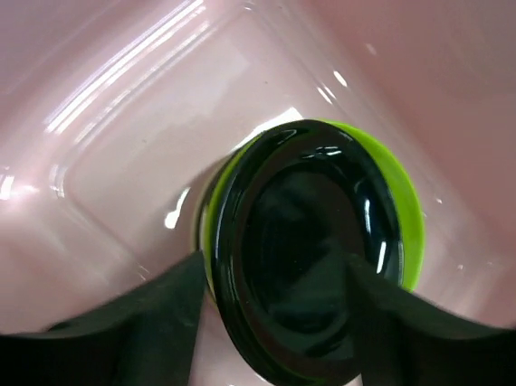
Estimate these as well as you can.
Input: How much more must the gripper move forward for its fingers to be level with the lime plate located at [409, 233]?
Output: Roughly 6.9 centimeters.
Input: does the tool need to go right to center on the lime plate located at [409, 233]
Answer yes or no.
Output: Yes.
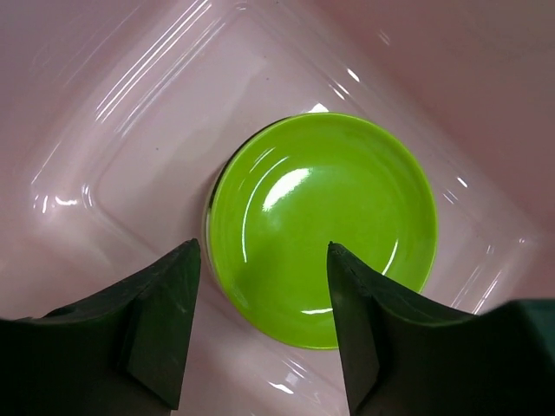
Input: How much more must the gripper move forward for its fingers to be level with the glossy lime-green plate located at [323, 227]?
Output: Roughly 5.2 centimeters.
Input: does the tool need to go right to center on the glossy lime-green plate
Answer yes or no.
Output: Yes.
